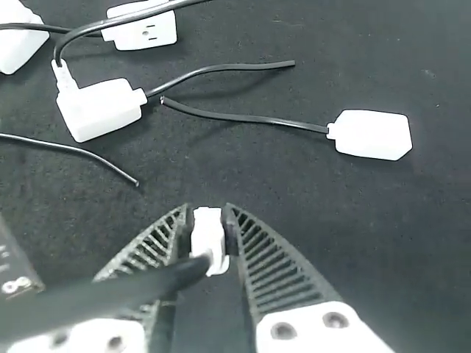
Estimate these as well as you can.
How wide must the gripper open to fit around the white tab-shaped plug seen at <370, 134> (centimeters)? roughly 3.2 centimeters
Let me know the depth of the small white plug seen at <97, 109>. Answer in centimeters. roughly 22.2 centimeters
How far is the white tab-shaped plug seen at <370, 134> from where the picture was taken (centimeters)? roughly 22.8 centimeters
